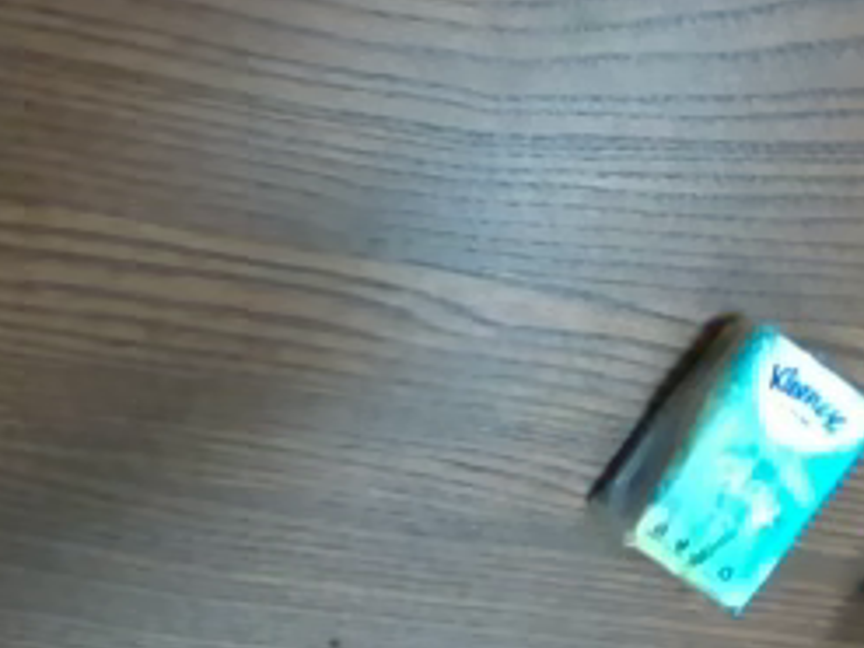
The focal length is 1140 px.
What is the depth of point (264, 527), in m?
0.34
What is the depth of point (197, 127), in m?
0.31
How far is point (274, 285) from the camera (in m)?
0.32
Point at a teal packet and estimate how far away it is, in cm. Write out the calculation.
Position in the image: (757, 432)
Opposite edges: (658, 560), (810, 359)
Size in pixels = sqrt((810 - 658)^2 + (560 - 359)^2) = 252 px
True size ≈ 7.2 cm
Depth = focal length * true size / size in pixels = 1140 * 7.2 / 252 = 32.6 cm
